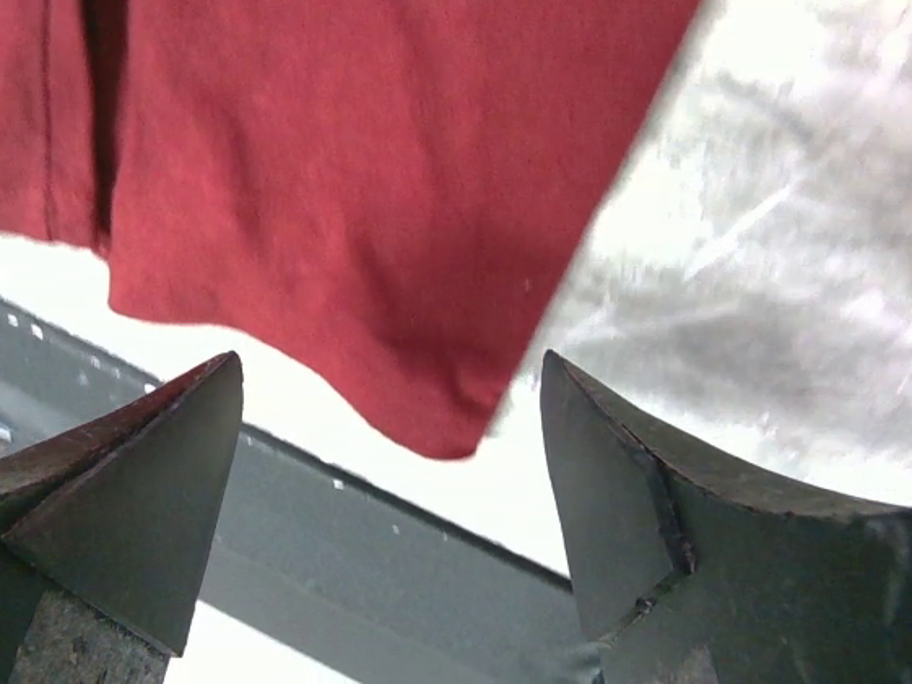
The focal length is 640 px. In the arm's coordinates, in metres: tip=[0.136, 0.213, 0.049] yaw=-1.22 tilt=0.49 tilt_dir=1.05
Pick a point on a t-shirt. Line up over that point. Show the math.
T-shirt: at (366, 116)
Spot straight below the gripper: (431, 305)
Error right in the picture ≈ -0.019 m
Error up in the picture ≈ 0.048 m
Picture right, in the arm's axes = (cos(yaw), sin(yaw)) = (cos(-1.22), sin(-1.22)) = (0.344, -0.939)
Picture up, in the arm's axes = (-sin(yaw), cos(yaw)) = (0.939, 0.344)
Move = error right × picture right + error up × picture up = -0.019 × (0.344, -0.939) + 0.048 × (0.939, 0.344) = (0.039, 0.034) m
Goal = tip + move = (0.136, 0.213) + (0.039, 0.034) = (0.175, 0.247) m
Distance to move = √(0.039² + 0.034²) = 0.052 m
Lined up to begin with (within 0.02 m)? 0.052 ≥ 0.02, so no
